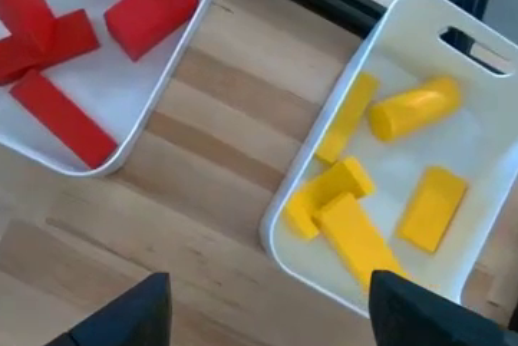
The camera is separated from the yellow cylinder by 34 centimetres.
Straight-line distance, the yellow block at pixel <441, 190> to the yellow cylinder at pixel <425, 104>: 7 centimetres.
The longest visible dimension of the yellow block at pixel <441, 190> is 6 centimetres.
